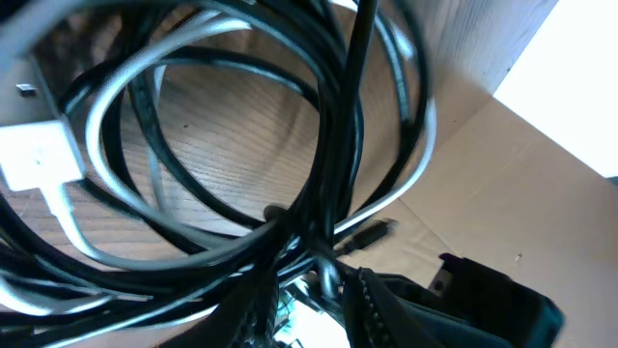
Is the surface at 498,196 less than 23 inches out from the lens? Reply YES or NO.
NO.

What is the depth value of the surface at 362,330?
3.5 inches.

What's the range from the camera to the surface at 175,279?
3.9 inches.

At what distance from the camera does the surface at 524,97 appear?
33.9 inches.

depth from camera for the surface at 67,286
3.4 inches.

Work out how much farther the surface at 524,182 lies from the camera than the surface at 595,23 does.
13.9 inches.

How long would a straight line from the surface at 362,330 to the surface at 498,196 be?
38.8 inches.

